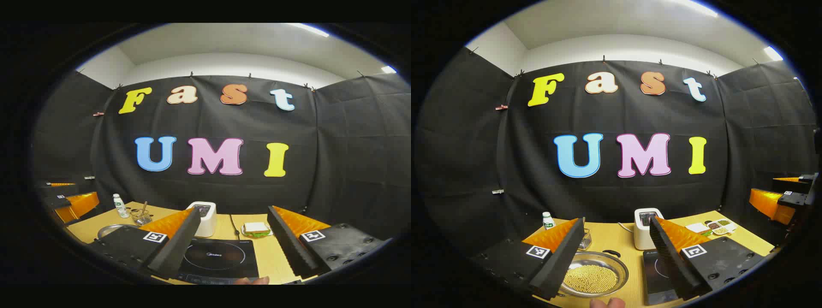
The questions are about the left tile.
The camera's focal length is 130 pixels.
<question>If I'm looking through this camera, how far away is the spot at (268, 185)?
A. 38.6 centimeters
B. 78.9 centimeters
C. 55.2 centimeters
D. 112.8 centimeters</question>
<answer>B.</answer>
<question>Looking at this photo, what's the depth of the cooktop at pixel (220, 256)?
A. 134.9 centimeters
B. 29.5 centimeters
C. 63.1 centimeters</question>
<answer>B.</answer>
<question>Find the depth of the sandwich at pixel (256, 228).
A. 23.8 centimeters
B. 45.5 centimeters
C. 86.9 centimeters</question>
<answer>B.</answer>
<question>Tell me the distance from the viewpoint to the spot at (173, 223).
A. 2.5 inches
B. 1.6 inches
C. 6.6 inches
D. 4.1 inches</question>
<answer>D.</answer>
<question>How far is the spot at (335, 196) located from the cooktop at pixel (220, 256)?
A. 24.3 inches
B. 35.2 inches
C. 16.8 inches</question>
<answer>B.</answer>
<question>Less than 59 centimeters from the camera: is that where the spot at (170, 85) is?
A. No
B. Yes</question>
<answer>A.</answer>
